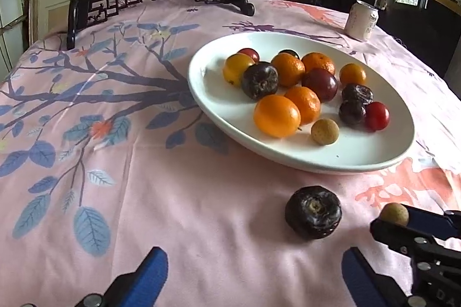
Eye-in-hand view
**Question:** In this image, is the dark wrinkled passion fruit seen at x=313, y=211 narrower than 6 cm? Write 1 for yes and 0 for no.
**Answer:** 1

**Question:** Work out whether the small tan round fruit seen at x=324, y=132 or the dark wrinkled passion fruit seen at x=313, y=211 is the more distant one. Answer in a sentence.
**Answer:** Given the small tan round fruit seen at x=324, y=132 and the dark wrinkled passion fruit seen at x=313, y=211, the farther one from the lens is the small tan round fruit.

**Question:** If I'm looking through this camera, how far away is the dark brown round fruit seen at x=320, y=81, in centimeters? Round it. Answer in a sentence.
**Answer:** The photo places the dark brown round fruit seen at x=320, y=81 at a depth of 25 cm.

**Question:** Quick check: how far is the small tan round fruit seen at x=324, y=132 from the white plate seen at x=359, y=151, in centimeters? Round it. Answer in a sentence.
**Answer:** From the small tan round fruit seen at x=324, y=132 to the white plate seen at x=359, y=151 it is 5 cm.

